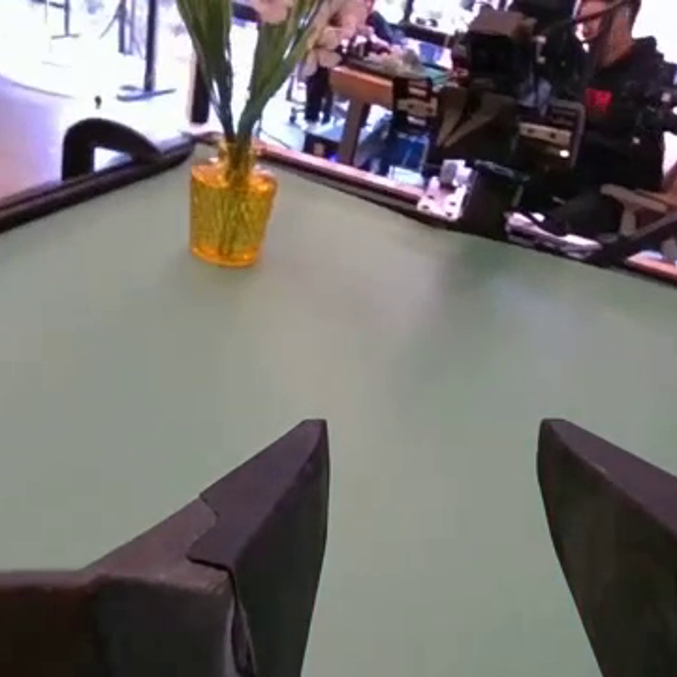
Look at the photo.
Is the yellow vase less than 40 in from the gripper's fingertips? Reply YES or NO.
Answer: YES
